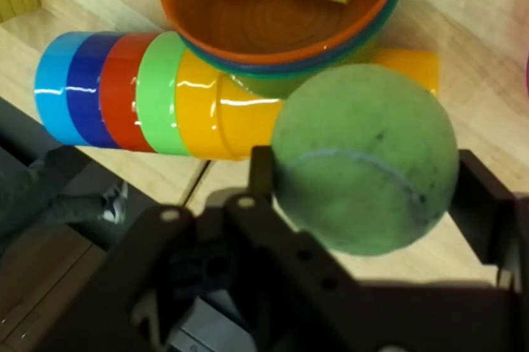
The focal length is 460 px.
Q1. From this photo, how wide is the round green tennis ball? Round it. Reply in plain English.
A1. Best guess: 5 cm.

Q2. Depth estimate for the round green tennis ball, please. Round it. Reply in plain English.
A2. About 13 cm from the camera.

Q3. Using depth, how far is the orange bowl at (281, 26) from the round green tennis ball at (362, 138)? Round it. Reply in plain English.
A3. roughly 12 cm

